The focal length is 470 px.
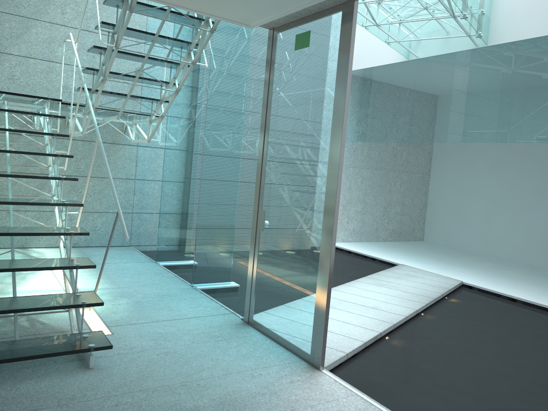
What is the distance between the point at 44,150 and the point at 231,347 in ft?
11.3

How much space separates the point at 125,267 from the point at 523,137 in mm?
4230

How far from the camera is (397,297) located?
4.38 m

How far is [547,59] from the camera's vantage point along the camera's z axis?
4711 millimetres

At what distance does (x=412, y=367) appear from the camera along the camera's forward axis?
2.94 m

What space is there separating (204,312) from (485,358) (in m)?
1.97

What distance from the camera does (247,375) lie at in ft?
8.16

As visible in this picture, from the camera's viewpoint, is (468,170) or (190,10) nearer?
(190,10)

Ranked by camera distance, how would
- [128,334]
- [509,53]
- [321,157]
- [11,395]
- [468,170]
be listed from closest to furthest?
[11,395], [321,157], [128,334], [509,53], [468,170]

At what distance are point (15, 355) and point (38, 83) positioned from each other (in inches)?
142

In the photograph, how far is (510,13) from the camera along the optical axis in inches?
199

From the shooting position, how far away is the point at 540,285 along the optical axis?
18.2ft

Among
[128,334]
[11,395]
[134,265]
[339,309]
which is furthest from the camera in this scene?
[134,265]

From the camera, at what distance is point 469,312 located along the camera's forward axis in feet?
14.1

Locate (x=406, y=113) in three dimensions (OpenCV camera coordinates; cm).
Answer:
(173, -98, 619)

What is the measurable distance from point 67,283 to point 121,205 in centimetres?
264

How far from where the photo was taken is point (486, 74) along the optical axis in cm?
526

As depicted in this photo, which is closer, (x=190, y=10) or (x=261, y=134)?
(x=190, y=10)

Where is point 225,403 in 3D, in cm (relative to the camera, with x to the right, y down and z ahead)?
(-23, 99, 218)

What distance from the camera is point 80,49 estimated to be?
17.1 ft

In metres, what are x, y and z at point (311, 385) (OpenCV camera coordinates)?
(0.19, 1.01, 2.44)

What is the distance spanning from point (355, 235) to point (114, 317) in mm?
5127

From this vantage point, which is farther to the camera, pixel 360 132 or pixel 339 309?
pixel 360 132
